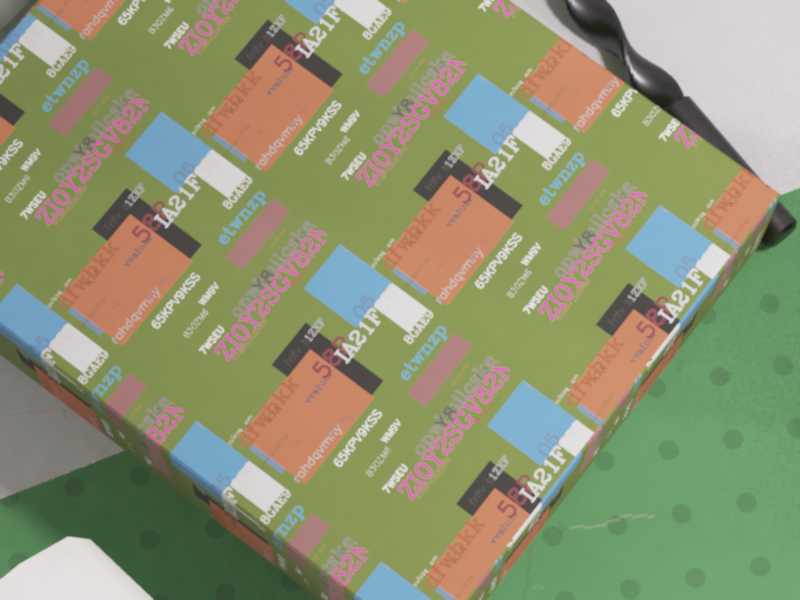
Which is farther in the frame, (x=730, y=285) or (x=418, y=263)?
(x=730, y=285)

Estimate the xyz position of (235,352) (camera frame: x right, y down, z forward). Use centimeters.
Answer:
(-4.7, 1.5, 81.5)

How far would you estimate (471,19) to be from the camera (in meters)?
0.84

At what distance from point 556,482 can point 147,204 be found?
0.14 meters

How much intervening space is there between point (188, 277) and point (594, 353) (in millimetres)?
119

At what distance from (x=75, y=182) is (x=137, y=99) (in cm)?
3.1

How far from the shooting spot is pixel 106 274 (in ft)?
2.69

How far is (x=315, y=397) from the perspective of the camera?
0.81 m

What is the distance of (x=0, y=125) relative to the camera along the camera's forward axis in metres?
0.83

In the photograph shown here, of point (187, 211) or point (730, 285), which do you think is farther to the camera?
point (730, 285)

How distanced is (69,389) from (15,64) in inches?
3.83

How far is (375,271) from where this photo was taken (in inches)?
32.35

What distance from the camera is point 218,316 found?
81.8 cm

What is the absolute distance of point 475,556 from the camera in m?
0.80

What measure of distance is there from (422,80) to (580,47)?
0.268 ft

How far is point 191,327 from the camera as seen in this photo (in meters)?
0.82

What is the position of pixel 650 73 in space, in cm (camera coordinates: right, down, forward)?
(7.8, -7.1, 88.8)

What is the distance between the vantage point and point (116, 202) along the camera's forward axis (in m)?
0.83

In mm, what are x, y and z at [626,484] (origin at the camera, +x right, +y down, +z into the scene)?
(69, 56, 862)

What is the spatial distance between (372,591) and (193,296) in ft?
0.33
